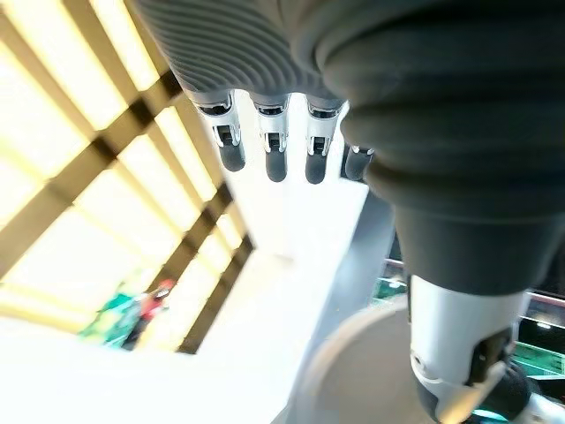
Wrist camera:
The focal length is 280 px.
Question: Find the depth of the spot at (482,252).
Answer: 6.5 centimeters

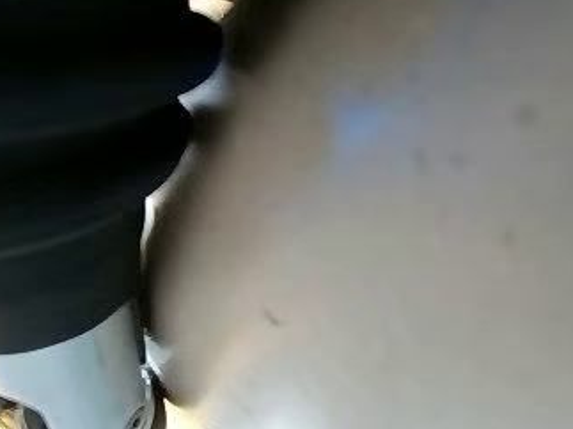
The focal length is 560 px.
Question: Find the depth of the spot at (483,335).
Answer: 7.2 centimeters

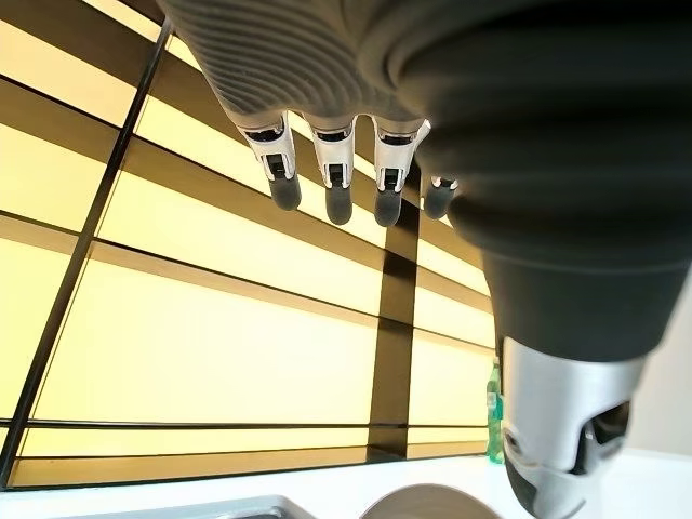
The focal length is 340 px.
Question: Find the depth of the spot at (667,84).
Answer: 4.4 centimeters

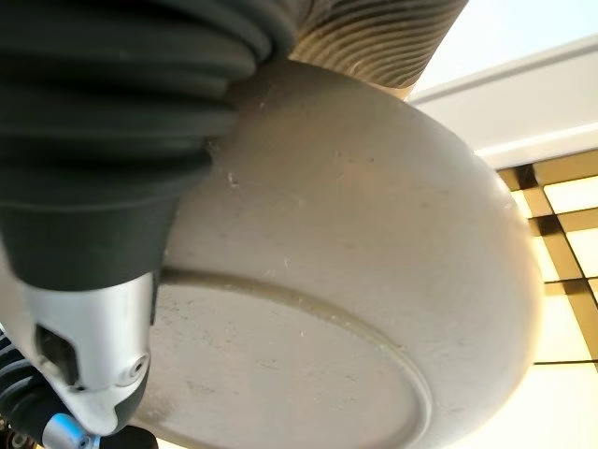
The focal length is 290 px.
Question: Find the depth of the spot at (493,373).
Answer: 10.3 centimeters

